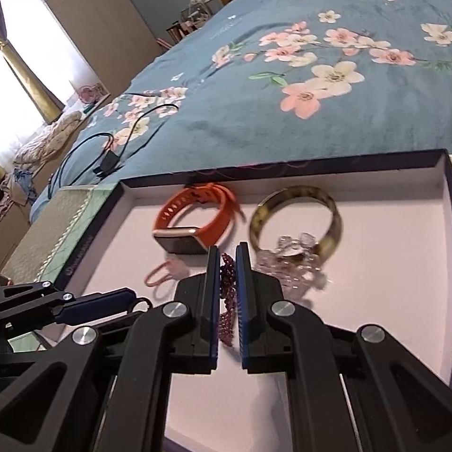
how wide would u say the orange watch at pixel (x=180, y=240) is about 0.07 metres
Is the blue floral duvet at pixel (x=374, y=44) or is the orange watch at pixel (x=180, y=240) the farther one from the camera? the blue floral duvet
